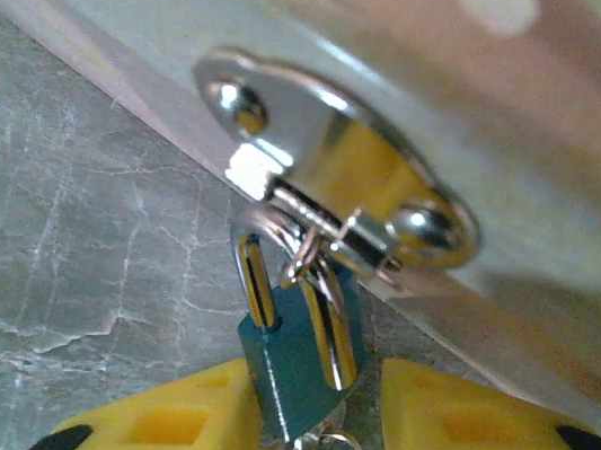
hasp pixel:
(341, 184)
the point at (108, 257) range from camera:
10.7 cm.
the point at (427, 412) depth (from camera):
6.9 cm.
